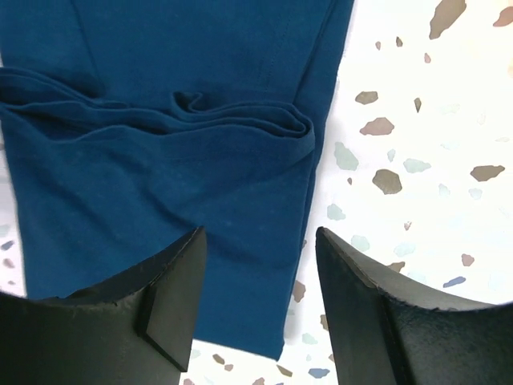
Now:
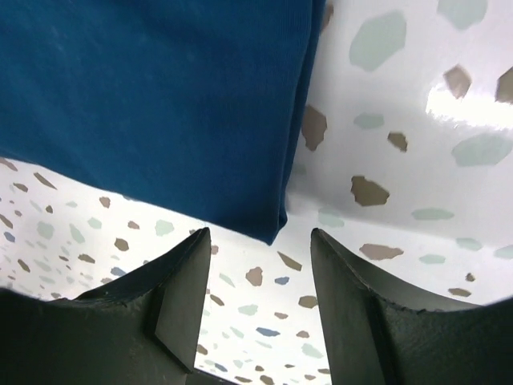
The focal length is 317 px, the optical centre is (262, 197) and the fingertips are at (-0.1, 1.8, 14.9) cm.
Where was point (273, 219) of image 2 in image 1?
[277, 337]
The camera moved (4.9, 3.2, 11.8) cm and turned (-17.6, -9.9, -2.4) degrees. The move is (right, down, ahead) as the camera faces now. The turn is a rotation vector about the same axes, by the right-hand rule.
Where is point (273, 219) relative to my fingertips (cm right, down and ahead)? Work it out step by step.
Match in image 1: (277, 337)
Lens distortion: small
With the camera's turn undone = (277, 337) rotated by (17.6, 9.9, 2.4) degrees = (326, 235)
Shift in x = 326 - 273 = 53 px
Pixels from centre = 326 - 262 = 64 px
Depth = (focal length · move right - pixels from centre · move ahead) / shift = (317 · 4.9 - 64 · 11.8) / 53 = (1553.3 - 755.2) / 53 = 798.1 / 53 = 15.1 cm
Right of the camera = (x - centre x) · depth / focal length = (273 - 262) · 15.1 / 317 = 0.5 cm
Down from the camera = (y - centre y) · depth / focal length = (219 - 197) · 15.1 / 317 = 1.0 cm
Offset = (right, down, depth) - fingertips = (0.5, 1.0, 15.1) - (-0.1, 1.8, 14.9) = (0.6, -0.8, 0.2) cm
Would closing now pinch that exact spot? maybe
